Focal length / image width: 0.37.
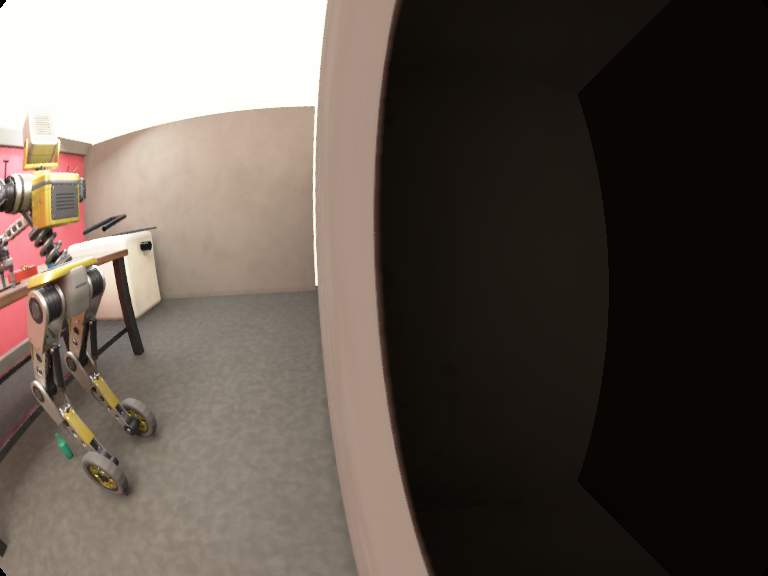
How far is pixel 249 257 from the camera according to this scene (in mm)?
2931

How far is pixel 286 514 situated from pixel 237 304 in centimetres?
238.3

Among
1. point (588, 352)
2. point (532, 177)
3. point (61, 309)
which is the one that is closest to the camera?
point (588, 352)

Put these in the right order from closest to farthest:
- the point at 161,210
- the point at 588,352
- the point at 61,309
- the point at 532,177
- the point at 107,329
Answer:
1. the point at 588,352
2. the point at 532,177
3. the point at 61,309
4. the point at 107,329
5. the point at 161,210

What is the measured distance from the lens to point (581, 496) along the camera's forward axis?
2.72 inches

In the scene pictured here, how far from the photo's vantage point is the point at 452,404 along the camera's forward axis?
7.23 inches

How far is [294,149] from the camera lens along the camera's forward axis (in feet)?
8.952

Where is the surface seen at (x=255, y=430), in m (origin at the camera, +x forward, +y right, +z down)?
(1.095, -0.581, 0.645)

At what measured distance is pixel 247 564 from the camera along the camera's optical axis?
0.493m

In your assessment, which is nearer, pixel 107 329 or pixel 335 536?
pixel 335 536

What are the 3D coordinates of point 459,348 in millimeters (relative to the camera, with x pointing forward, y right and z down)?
(173, 48, 38)

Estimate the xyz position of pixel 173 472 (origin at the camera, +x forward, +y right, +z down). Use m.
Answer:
(0.756, -0.844, 0.740)

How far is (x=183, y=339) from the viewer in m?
1.864

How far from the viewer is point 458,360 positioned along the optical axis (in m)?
0.175

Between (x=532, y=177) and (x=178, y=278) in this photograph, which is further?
(x=178, y=278)

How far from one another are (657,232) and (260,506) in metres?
1.137

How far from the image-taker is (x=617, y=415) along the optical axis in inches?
2.47

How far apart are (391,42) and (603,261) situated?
1.141ft

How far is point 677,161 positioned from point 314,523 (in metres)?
1.074

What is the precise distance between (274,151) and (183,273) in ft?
5.713

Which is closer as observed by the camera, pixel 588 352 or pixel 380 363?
pixel 380 363

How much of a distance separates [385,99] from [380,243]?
18.9cm

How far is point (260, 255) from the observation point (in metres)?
2.957
